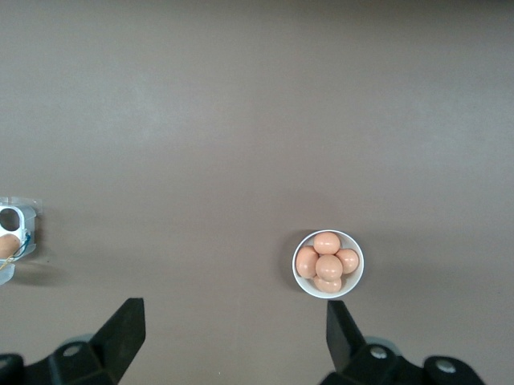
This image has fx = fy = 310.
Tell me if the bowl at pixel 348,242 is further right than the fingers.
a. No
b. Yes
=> b. Yes
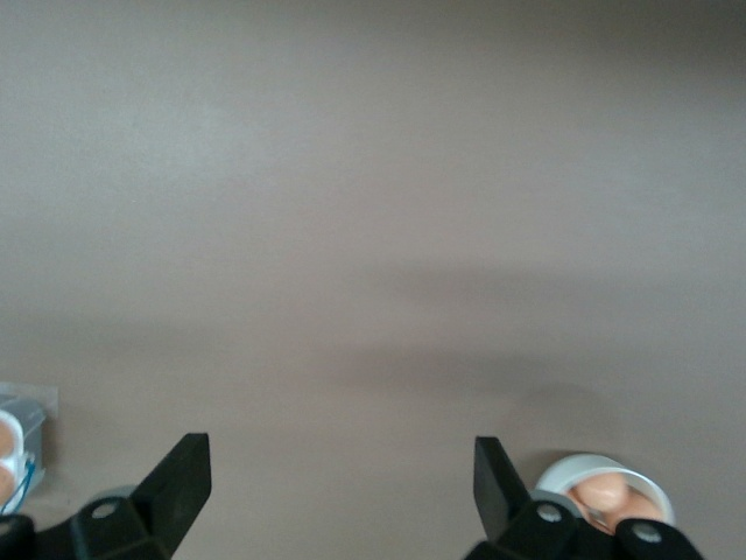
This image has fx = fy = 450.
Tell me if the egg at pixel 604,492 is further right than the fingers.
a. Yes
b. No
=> a. Yes
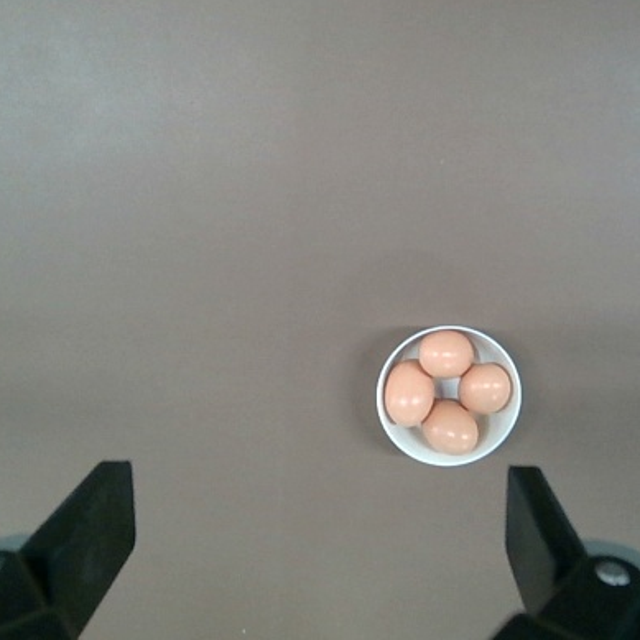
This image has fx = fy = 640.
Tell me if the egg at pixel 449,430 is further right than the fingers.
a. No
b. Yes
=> b. Yes
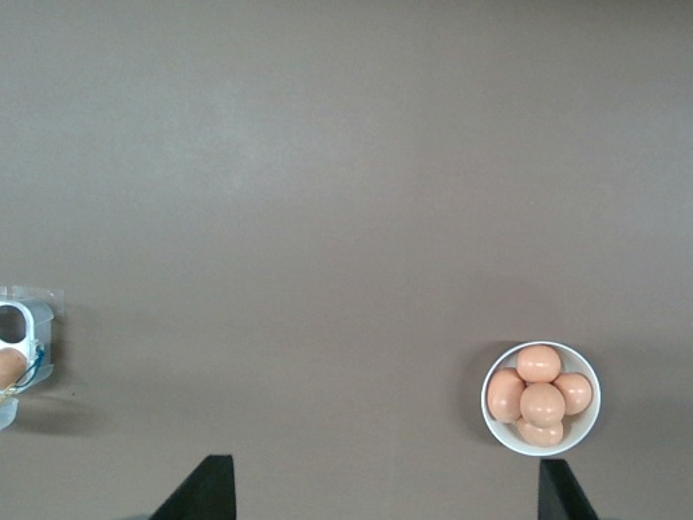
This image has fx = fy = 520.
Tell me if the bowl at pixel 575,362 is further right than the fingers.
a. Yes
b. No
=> a. Yes
